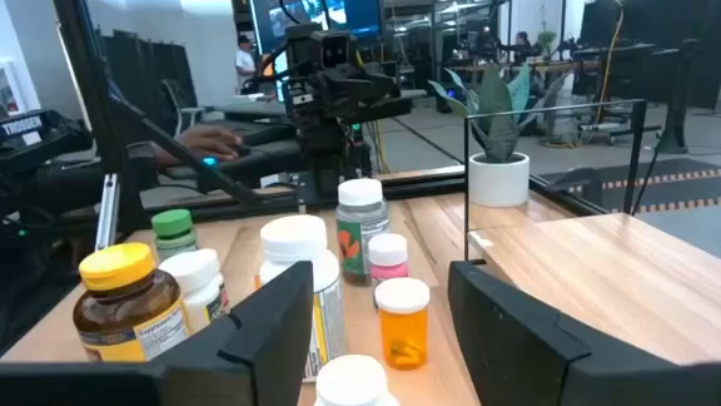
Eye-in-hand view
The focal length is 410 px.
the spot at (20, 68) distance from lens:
118 in
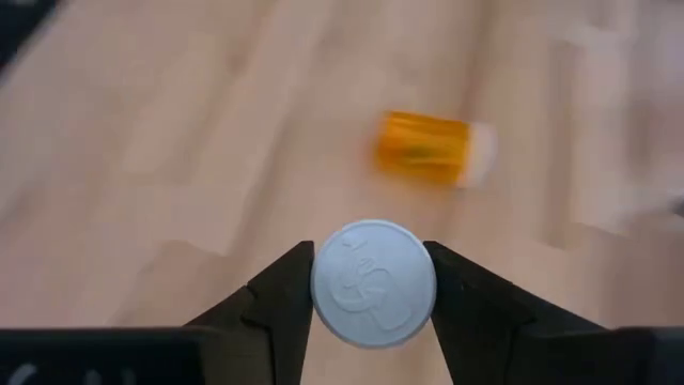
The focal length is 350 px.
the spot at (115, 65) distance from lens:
10 in
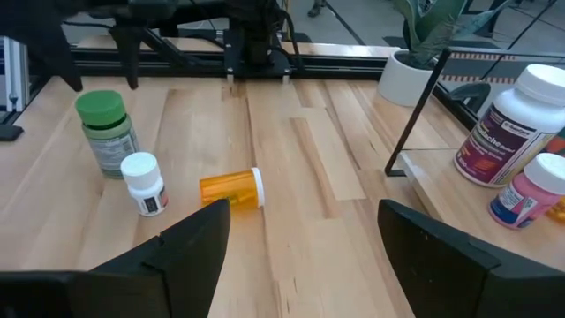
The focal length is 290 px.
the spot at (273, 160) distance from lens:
16 in
